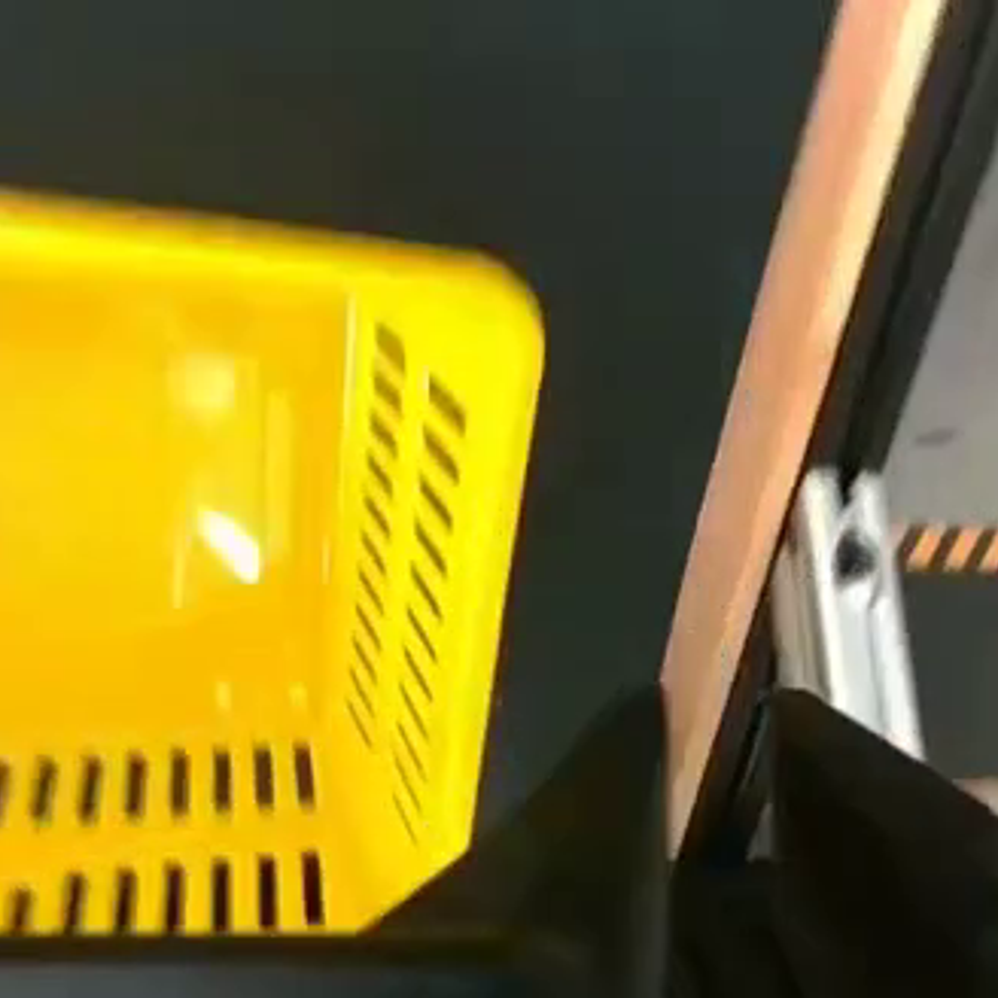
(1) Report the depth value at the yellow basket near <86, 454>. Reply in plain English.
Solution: Roughly 0.167 m from the viewpoint.
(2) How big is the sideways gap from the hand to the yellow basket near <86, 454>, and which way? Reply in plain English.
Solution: 0.104 m left, more or less.
